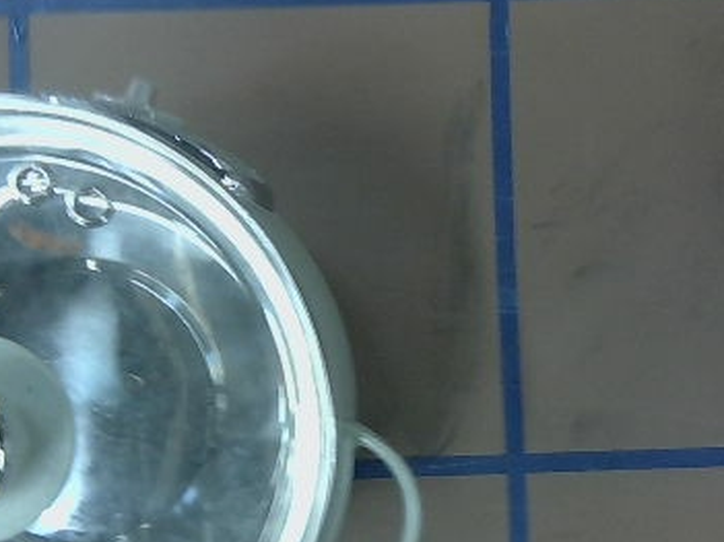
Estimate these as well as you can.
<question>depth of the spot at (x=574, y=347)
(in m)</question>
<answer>0.477 m</answer>
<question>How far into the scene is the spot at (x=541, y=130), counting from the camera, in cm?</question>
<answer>48.1 cm</answer>
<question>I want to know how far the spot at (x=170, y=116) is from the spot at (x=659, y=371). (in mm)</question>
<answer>278 mm</answer>
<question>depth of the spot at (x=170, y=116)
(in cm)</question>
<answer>48.4 cm</answer>
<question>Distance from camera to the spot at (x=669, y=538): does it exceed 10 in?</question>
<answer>yes</answer>
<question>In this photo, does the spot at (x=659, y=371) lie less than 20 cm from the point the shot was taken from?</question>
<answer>no</answer>
